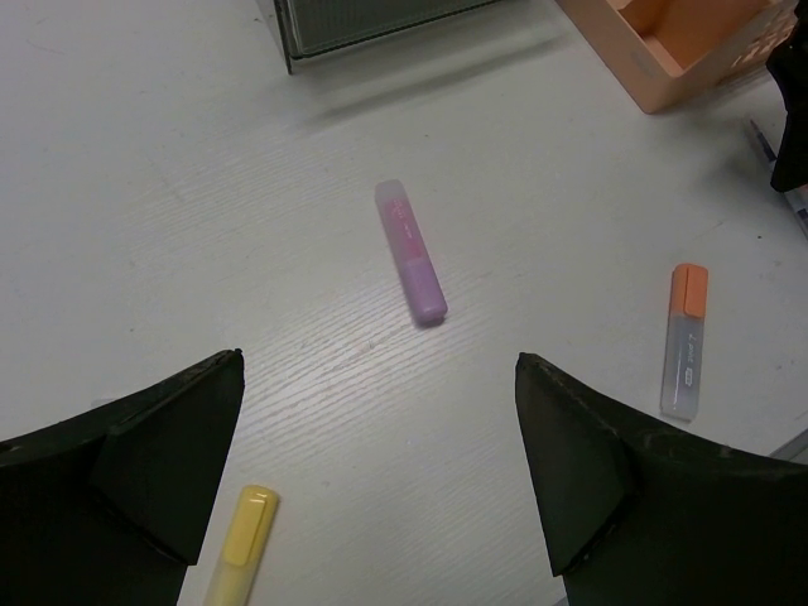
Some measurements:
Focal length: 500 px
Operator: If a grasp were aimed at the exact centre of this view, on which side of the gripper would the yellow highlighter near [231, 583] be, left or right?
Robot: left
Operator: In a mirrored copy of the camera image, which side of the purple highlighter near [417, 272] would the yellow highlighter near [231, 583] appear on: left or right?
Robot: right
